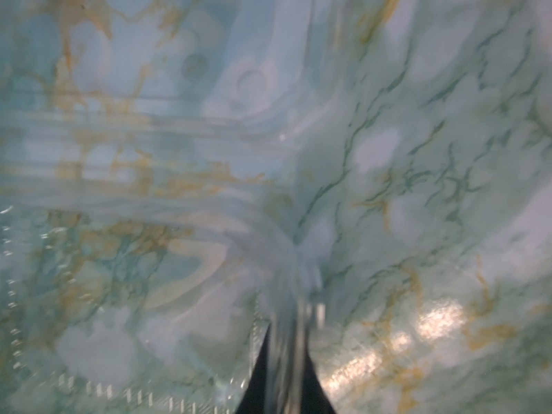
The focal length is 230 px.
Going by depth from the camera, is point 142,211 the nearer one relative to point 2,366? yes
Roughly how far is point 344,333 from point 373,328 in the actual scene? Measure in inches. 0.5 in
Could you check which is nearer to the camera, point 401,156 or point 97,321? point 401,156
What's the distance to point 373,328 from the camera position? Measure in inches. 3.7 in
